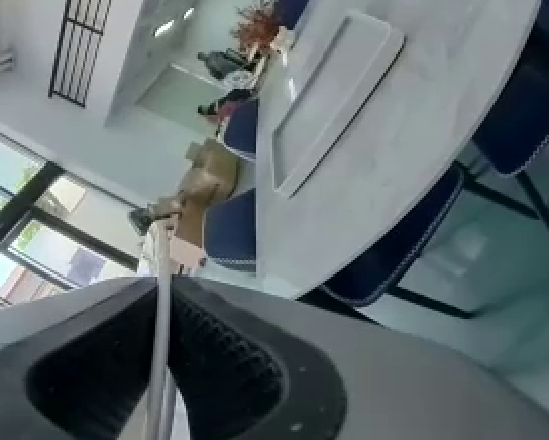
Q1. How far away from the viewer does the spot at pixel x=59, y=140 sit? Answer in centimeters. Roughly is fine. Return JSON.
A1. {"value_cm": 400}

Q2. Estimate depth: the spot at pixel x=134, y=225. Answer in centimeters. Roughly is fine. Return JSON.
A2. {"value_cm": 383}

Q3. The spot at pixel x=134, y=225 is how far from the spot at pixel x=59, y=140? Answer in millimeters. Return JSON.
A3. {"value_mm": 2079}

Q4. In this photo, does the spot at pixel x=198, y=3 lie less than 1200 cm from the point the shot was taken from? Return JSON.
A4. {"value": true}

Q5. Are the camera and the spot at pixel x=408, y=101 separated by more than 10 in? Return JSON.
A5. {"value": true}

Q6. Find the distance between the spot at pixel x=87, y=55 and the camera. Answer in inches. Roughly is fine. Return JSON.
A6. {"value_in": 152}

